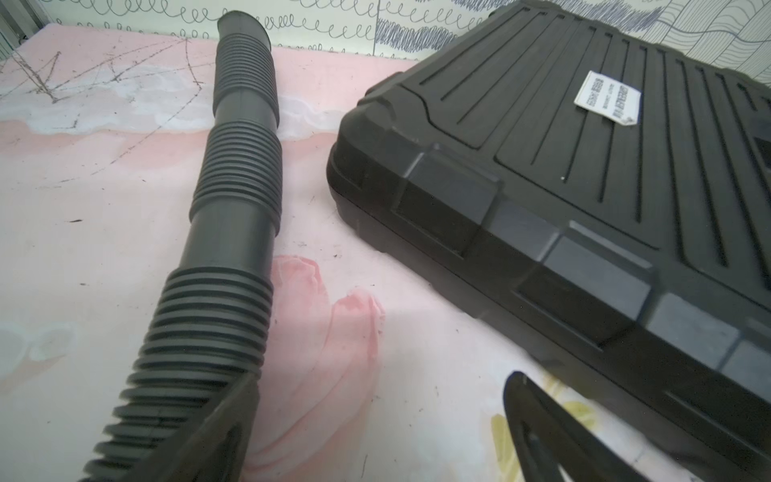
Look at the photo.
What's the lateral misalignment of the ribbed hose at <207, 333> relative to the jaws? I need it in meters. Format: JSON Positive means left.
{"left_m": 0.067}
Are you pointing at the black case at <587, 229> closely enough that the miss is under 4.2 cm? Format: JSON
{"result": false}
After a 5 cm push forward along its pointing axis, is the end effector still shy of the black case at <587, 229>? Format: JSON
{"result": false}
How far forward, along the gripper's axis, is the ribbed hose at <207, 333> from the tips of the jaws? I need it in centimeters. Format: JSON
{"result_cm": 1.5}
